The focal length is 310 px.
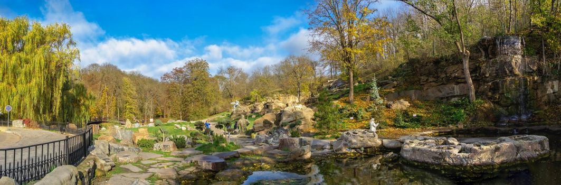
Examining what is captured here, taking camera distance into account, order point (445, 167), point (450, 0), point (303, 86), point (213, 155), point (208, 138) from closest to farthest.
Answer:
point (445, 167)
point (213, 155)
point (208, 138)
point (450, 0)
point (303, 86)

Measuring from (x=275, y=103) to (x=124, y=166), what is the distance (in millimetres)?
28773

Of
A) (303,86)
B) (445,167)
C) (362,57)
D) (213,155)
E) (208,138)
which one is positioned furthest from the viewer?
(303,86)

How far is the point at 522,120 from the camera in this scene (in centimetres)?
1936

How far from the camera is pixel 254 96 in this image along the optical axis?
176 feet

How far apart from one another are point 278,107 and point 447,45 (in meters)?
18.7

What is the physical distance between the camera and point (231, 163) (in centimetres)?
1078

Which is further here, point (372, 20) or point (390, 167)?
point (372, 20)

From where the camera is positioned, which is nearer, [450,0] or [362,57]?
[450,0]

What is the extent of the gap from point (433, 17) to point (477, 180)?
17457mm

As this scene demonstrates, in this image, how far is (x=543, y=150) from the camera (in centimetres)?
1102

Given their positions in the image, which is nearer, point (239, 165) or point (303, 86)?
point (239, 165)

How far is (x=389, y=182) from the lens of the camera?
8.81 meters

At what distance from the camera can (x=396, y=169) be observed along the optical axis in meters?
10.3

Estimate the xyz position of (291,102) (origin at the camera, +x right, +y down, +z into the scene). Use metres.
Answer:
(1.49, 1.38, 43.06)

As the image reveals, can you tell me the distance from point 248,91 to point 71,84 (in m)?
42.2

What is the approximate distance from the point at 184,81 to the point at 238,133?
117 feet

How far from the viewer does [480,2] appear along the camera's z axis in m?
33.5

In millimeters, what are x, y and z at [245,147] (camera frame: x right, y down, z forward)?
(-1647, 2583, 14445)

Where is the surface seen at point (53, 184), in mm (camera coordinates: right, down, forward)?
(-3961, 1604, 5320)

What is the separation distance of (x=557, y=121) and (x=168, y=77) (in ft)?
179

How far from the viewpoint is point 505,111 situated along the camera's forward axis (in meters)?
20.3

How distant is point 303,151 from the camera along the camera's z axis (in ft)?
40.2
